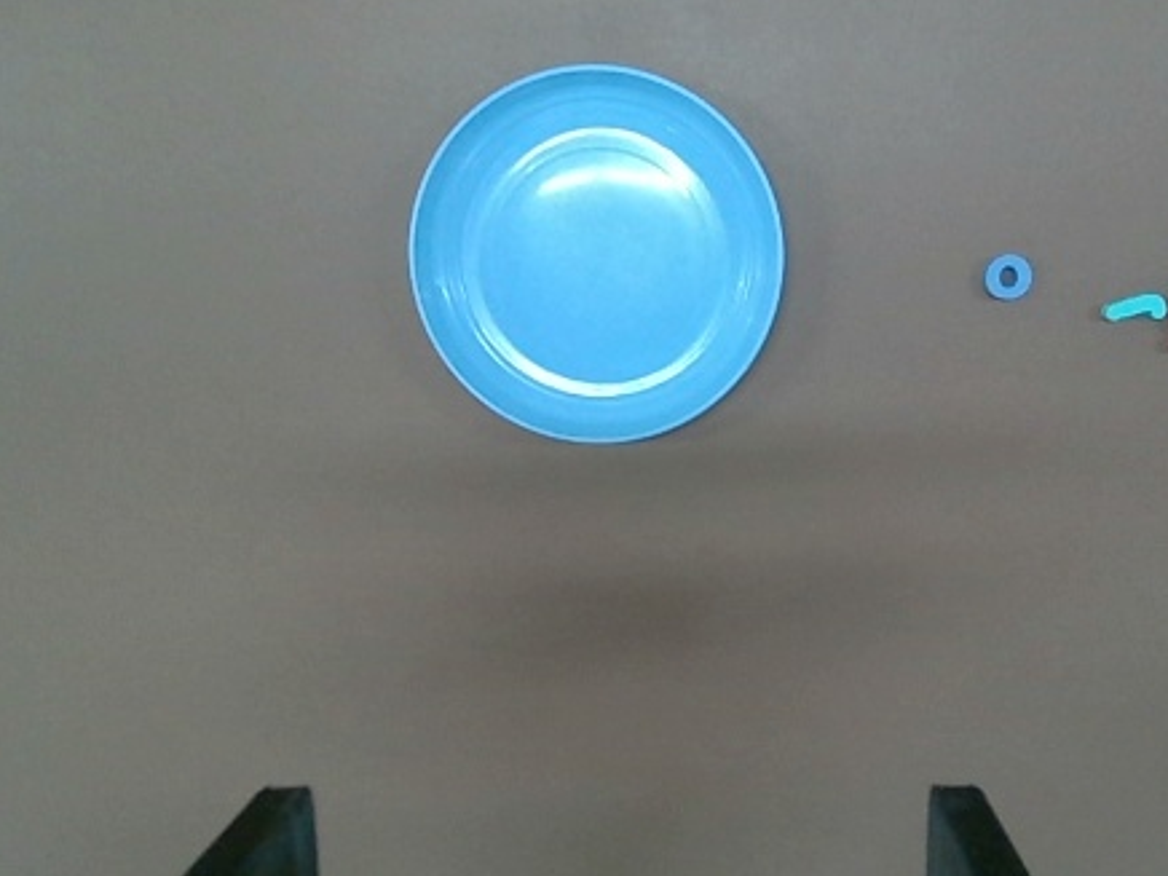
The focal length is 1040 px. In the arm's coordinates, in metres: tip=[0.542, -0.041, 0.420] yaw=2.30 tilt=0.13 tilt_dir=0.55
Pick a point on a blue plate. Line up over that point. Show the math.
Blue plate: at (596, 237)
Where the gripper would land: (688, 368)
Error right in the picture ≈ -0.049 m
Error up in the picture ≈ 0.072 m
Picture right, in the arm's axes = (cos(yaw), sin(yaw)) = (cos(2.30), sin(2.30)) = (-0.666, 0.746)
Picture up, in the arm's axes = (-sin(yaw), cos(yaw)) = (-0.746, -0.666)
Move = error right · picture right + error up · picture up = -0.049 · (-0.666, 0.746) + 0.072 · (-0.746, -0.666) = (-0.021, -0.085) m
Goal = tip + move = (0.542, -0.041) + (-0.021, -0.085) = (0.521, -0.126) m
Length of the move = √((-0.021)² + (-0.085)²) = 0.088 m
Already lined up (within 0.02 m)? 0.088 ≥ 0.02, so no
